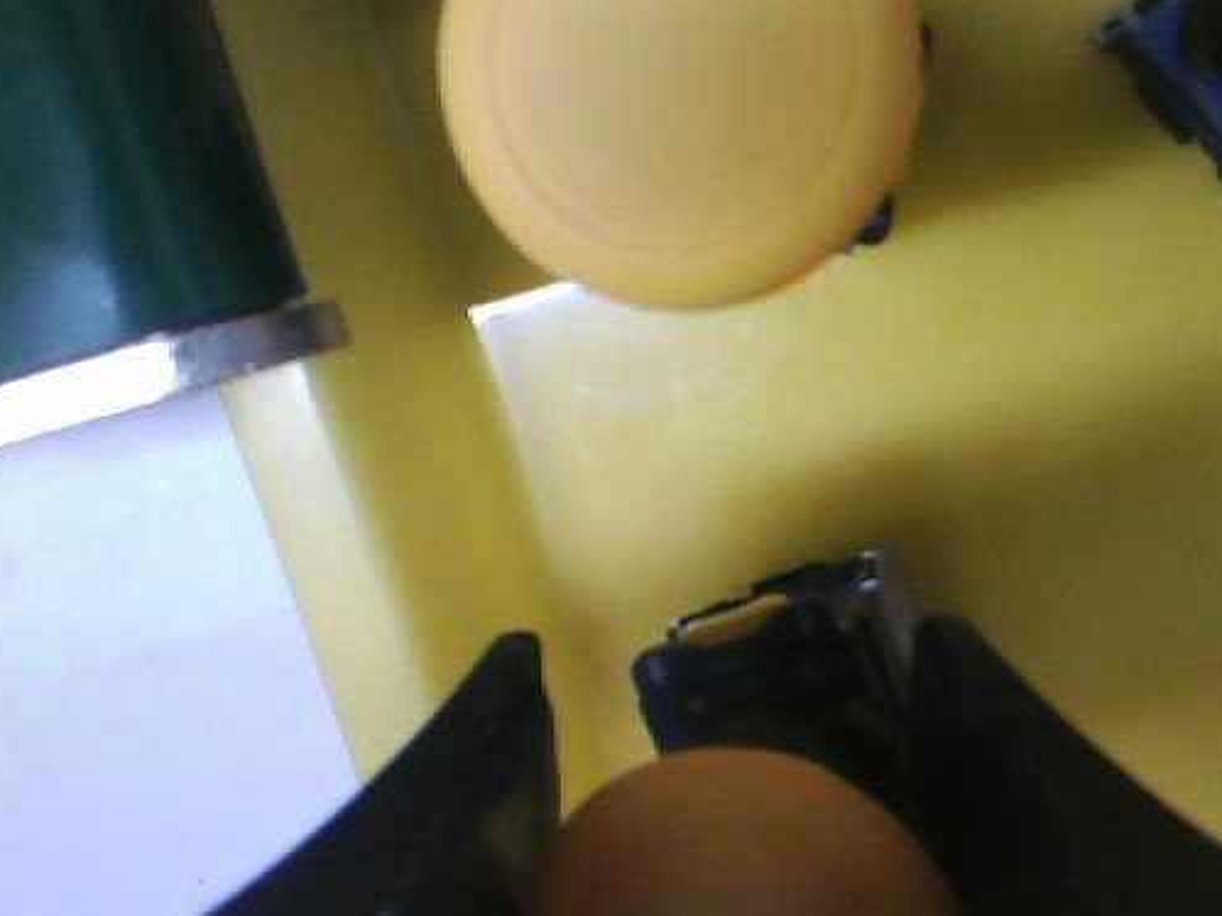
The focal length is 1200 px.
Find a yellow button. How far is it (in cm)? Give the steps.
Position in the image: (682, 72)
Edge pixels: (439, 69), (919, 69)
Apparent span = 919 − 439 = 480 px
Actual span ≈ 3.9 cm
Distance = focal length × actual span / apparent span = 1200 × 3.9 / 480 = 9.8 cm
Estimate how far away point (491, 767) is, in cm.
8.8
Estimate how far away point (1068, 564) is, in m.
0.18
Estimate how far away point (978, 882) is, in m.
0.09
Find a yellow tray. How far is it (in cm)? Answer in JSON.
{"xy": [1164, 427], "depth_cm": 17.2}
